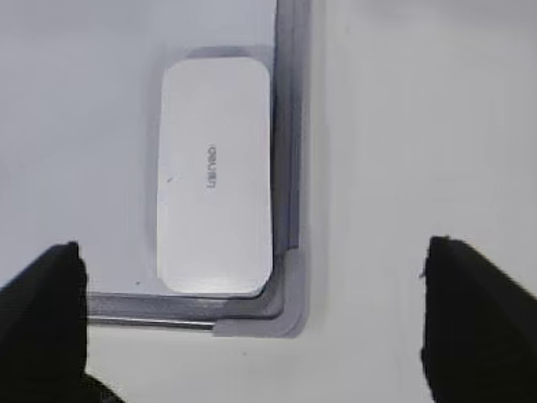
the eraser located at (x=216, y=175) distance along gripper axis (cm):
24.1
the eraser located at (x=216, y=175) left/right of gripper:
left
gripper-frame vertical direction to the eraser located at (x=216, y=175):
down
